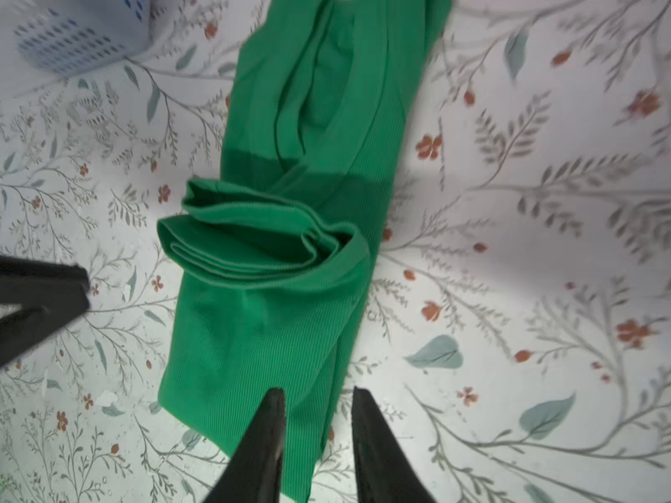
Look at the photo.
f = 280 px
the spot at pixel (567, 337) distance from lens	16.3 cm.
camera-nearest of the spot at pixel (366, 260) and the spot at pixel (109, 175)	The spot at pixel (366, 260).
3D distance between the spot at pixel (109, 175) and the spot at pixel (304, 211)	26.4 cm.
